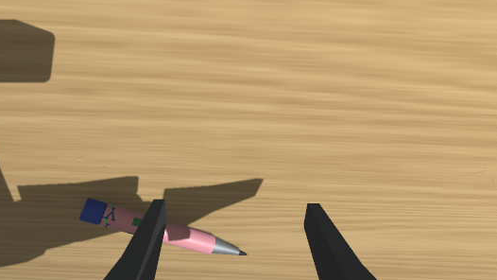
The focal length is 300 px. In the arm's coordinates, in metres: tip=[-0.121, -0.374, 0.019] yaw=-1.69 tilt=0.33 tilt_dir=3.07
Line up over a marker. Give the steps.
Marker: at (172, 233)
Going straight down, the gripper lands at: (233, 164)
Offset right in the picture ≈ -0.046 m
Offset up in the picture ≈ -0.071 m
Picture right, in the arm's axes = (cos(yaw), sin(yaw)) = (cos(-1.69), sin(-1.69)) = (-0.119, -0.993)
Picture up, in the arm's axes = (-sin(yaw), cos(yaw)) = (0.993, -0.119)
Move = offset right · picture right + offset up · picture up = -0.046 · (-0.119, -0.993) + (-0.071) · (0.993, -0.119) = (-0.065, 0.054) m
Goal = tip + move = (-0.121, -0.374) + (-0.065, 0.054) = (-0.186, -0.320) m
Length of the move = √((-0.065)² + 0.054²) = 0.085 m
Lined up already (within 0.02 m)? 0.085 ≥ 0.02, so no
